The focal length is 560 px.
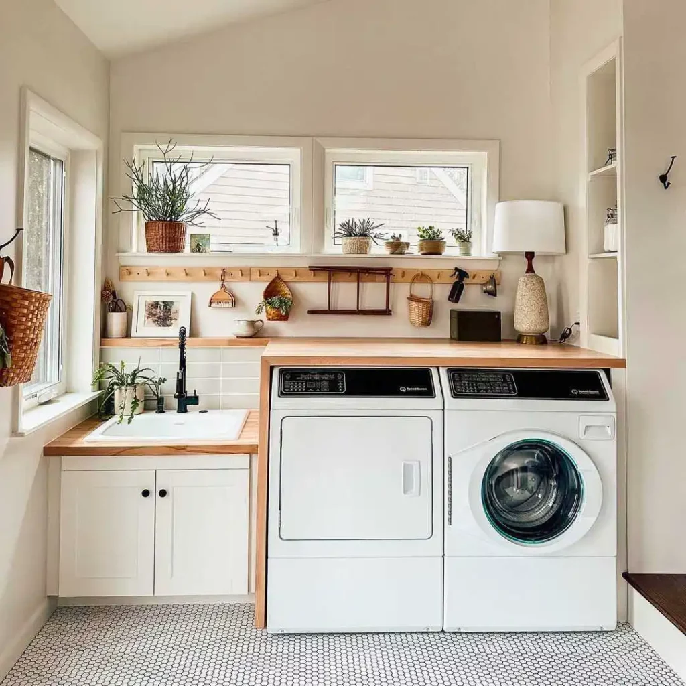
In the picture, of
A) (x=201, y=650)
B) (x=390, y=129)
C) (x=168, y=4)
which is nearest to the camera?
(x=201, y=650)

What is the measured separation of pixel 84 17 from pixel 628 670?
10.8 feet

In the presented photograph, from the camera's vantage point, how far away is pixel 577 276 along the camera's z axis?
265cm

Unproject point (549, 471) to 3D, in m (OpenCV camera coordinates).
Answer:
(0.80, 0.49, 2.16)

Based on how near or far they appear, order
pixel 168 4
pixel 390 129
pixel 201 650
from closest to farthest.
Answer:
pixel 201 650 < pixel 168 4 < pixel 390 129

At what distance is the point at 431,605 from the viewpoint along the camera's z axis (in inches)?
83.7

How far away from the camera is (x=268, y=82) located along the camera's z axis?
290cm

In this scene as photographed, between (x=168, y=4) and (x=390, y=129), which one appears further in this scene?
(x=390, y=129)

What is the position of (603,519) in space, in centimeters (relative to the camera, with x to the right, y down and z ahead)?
(98, 67, 212)

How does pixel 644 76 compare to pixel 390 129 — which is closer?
pixel 644 76

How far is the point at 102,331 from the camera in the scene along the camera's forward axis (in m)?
2.87

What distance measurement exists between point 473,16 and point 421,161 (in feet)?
2.56

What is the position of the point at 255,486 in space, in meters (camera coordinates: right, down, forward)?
(-0.35, 0.58, 2.27)

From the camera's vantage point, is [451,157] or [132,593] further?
[451,157]

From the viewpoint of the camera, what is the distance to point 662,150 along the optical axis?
221 centimetres

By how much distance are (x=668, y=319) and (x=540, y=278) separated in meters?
0.70

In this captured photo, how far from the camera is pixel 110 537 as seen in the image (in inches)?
87.7

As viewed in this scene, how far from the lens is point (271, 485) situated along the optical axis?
6.89ft

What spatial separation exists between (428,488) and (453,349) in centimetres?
65

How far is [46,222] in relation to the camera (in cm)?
254

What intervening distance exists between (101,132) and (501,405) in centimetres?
227

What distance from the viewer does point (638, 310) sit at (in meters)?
2.19

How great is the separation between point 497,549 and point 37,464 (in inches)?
69.7
